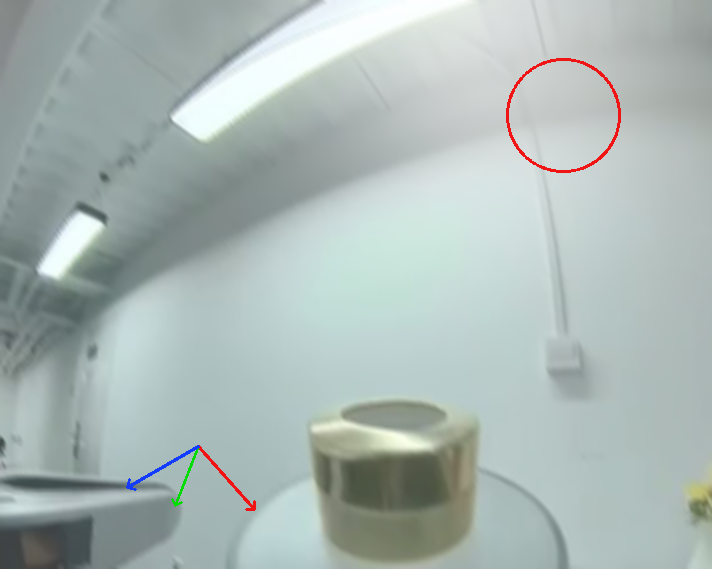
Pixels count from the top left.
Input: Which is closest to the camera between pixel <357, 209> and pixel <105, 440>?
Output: pixel <357, 209>
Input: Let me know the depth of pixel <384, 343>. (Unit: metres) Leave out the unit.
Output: 1.13
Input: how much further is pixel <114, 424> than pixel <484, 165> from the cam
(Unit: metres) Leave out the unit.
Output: 1.00
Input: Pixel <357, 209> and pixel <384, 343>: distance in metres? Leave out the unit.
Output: 0.60
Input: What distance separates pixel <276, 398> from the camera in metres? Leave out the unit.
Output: 1.32
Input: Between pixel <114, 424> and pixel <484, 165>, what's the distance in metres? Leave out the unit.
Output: 2.80
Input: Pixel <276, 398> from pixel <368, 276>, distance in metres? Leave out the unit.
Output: 0.60
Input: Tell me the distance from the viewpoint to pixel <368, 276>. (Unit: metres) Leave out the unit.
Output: 1.28
